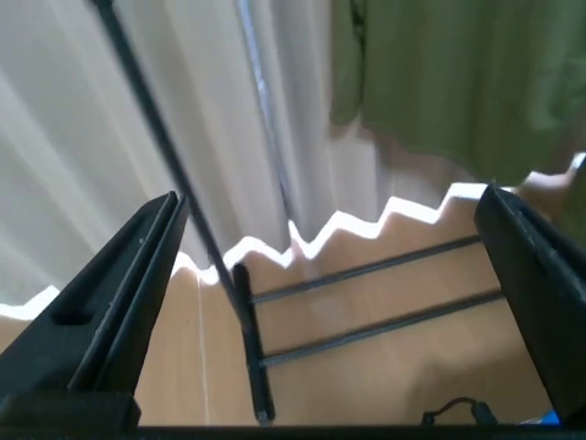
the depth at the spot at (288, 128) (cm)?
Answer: 80.7 centimeters
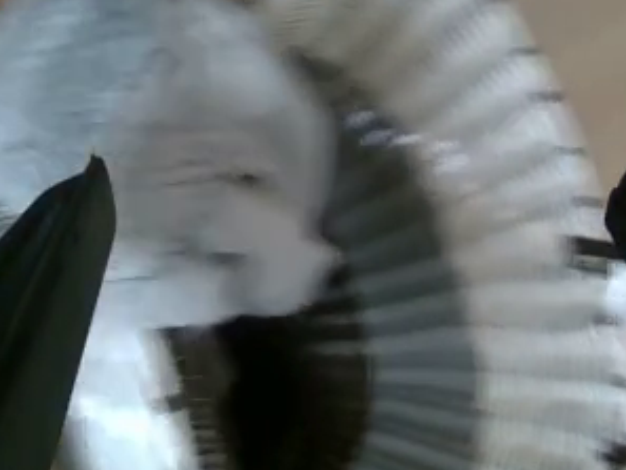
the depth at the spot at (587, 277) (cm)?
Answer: 46.5 centimeters
